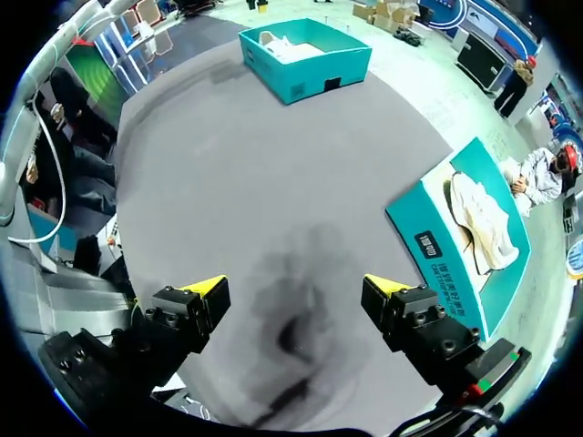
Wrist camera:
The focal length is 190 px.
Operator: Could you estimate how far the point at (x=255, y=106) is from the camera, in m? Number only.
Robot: 0.488
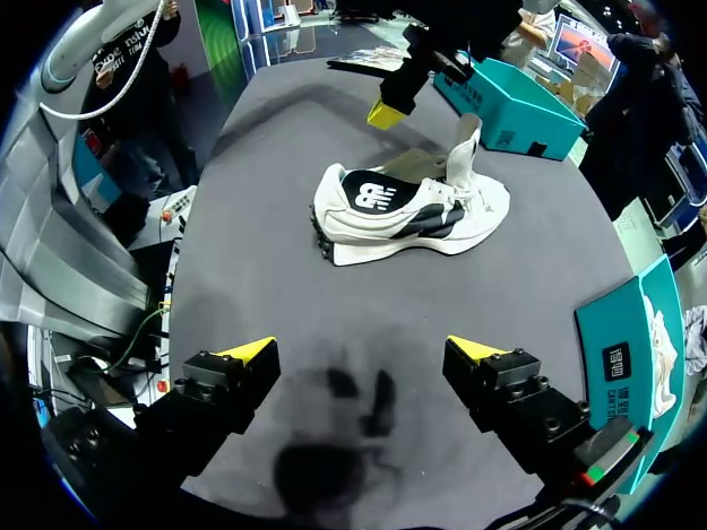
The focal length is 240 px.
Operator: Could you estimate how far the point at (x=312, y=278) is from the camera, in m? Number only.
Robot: 0.303
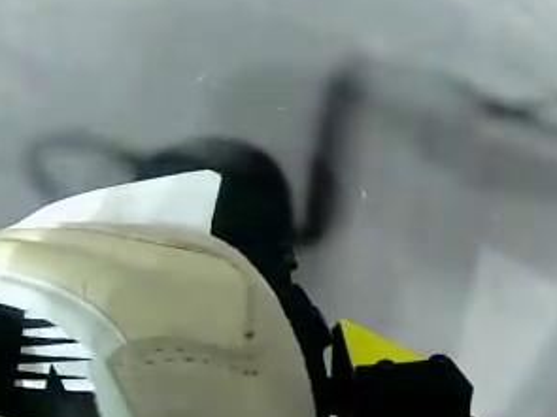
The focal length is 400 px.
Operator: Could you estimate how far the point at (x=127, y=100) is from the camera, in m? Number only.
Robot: 0.161
